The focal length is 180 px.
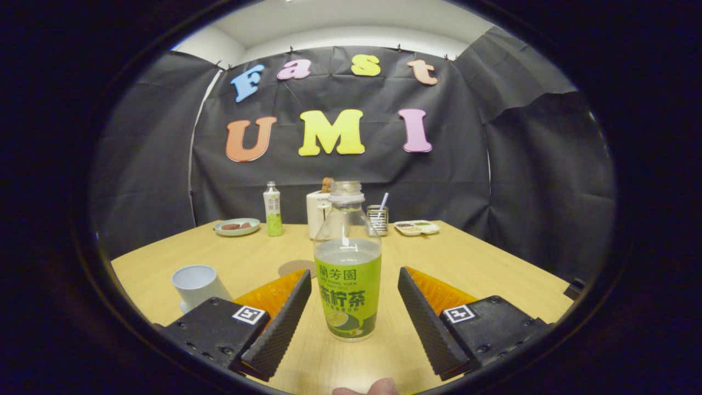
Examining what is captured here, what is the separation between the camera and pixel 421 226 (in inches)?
24.05

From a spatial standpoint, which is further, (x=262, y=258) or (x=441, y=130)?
(x=441, y=130)

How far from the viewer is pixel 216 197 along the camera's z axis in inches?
31.20

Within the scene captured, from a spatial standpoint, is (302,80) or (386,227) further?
(302,80)

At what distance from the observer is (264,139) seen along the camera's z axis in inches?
31.52

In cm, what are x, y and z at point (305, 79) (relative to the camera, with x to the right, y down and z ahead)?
(-30.6, -83.8, 78.0)

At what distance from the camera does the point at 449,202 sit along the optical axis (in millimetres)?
835

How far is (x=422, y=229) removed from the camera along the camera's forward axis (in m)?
0.58

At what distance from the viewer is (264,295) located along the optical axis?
9.1 centimetres

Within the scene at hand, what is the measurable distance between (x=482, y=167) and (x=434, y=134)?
34.4 cm

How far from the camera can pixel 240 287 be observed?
23.6cm

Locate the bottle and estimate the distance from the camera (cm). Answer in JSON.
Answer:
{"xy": [347, 258], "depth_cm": 13.2}

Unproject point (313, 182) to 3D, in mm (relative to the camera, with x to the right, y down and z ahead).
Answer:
(-206, -104, 837)

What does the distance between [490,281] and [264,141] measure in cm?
108.7

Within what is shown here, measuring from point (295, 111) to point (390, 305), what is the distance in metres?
1.02

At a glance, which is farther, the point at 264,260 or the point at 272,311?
the point at 264,260

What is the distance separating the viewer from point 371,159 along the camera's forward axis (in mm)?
847

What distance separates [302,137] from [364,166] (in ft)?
1.19
